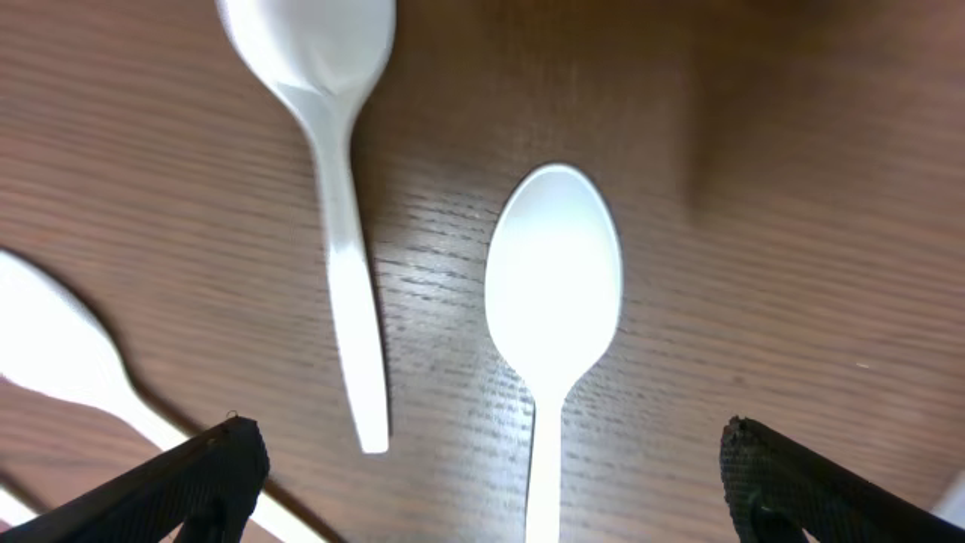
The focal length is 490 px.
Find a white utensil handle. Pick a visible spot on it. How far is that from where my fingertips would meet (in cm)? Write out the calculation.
Where the fingertips would meet: pixel (481, 446), depth ~ 9.5 cm
White utensil handle: pixel (350, 279), depth ~ 13.9 cm
Ahead = object depth - fingertip depth = 13.9 - 9.5 = 4.4 cm
Right of the fingertips ~ -3.8 cm
Down from the fingertips ~ -3.2 cm
Distance = sqrt(ahead**2 + right**2 + down**2) = sqrt(4.4**2 + (-3.8)**2 + (-3.2)**2) = 6.6 cm
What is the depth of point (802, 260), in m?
0.131
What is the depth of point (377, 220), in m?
0.133
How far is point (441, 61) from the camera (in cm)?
11.6
